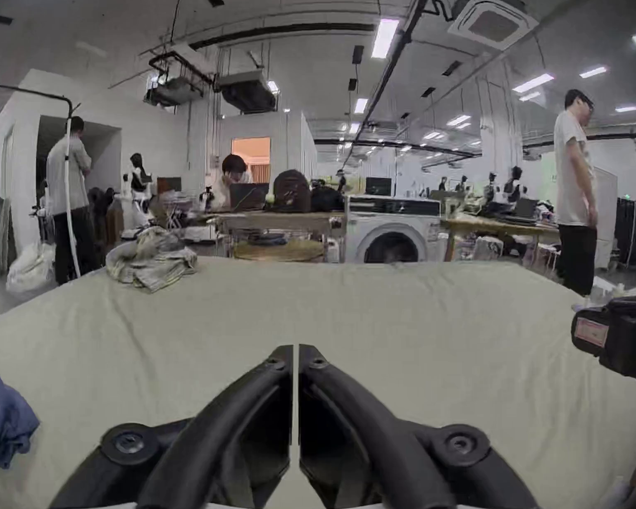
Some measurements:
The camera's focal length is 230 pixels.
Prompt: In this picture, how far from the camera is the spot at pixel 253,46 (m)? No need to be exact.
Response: From the look of it, the spot at pixel 253,46 is 4.4m from the camera.

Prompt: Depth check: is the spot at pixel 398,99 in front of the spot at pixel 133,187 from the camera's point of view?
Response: no

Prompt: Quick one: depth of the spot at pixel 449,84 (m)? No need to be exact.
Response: The depth of the spot at pixel 449,84 is 5.9m.

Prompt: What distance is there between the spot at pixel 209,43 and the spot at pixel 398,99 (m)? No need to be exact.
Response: Between the spot at pixel 209,43 and the spot at pixel 398,99, the distance is 6.8m.

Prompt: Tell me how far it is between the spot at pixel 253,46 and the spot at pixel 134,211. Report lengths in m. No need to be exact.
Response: As the crow flies, the spot at pixel 253,46 to the spot at pixel 134,211 is 5.3m.

